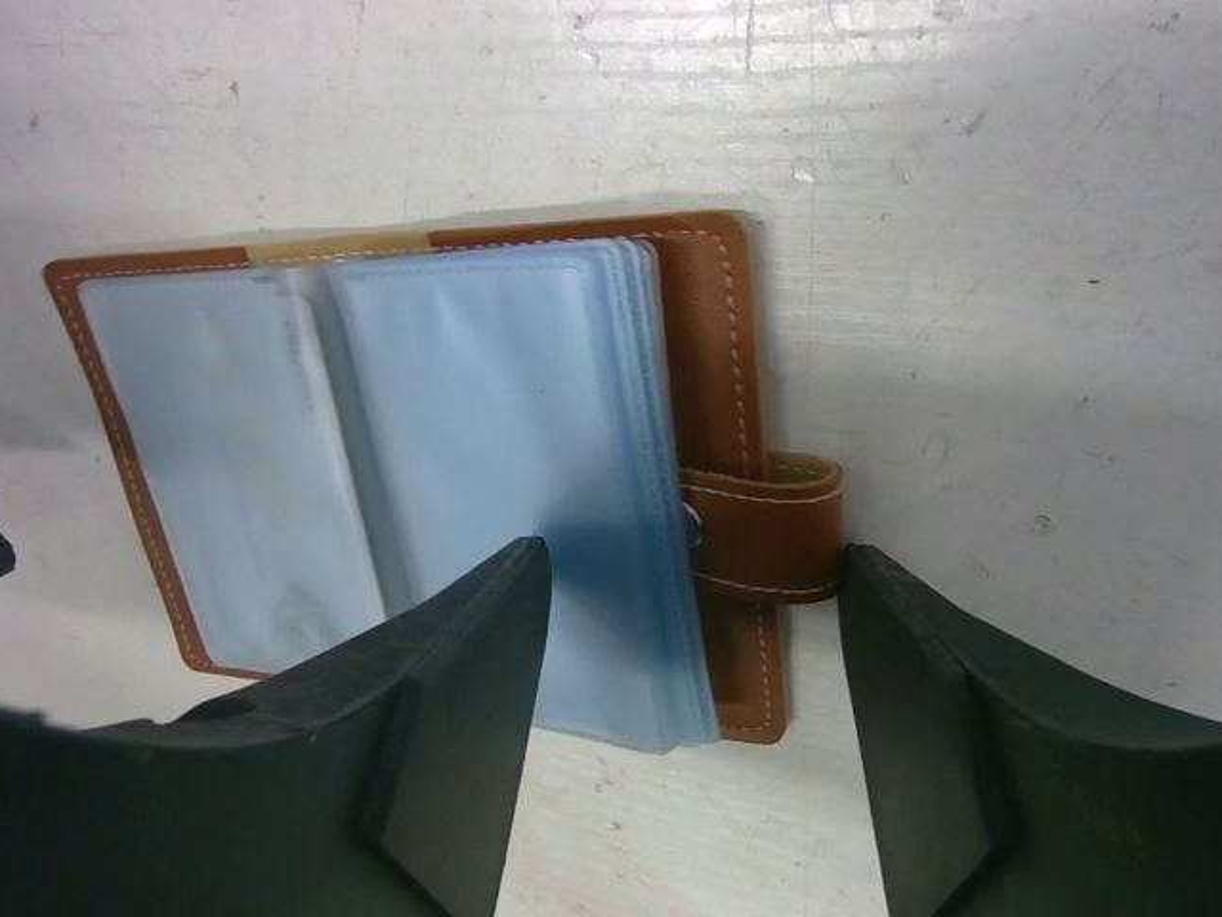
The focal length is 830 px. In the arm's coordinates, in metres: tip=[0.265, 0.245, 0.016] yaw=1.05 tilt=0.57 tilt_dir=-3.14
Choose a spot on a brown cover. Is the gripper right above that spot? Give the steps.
Brown cover: at (766, 497)
Going straight down, the gripper lands at: (691, 558)
Error right in the picture ~ 0.014 m
Error up in the picture ~ 0.016 m
Picture right, in the arm's axes = (cos(yaw), sin(yaw)) = (cos(1.05), sin(1.05)) = (0.498, 0.867)
Picture up, in the arm's axes = (-sin(yaw), cos(yaw)) = (-0.867, 0.498)
Move = error right * picture right + error up * picture up = 0.014 * (0.498, 0.867) + 0.016 * (-0.867, 0.498) = (-0.007, 0.020) m
Goal = tip + move = (0.265, 0.245) + (-0.007, 0.020) = (0.258, 0.265) m
Distance to move = sqrt((-0.007)**2 + 0.020**2) = 0.021 m
Lined up (within 0.02 m)? 0.021 >= 0.02, so no
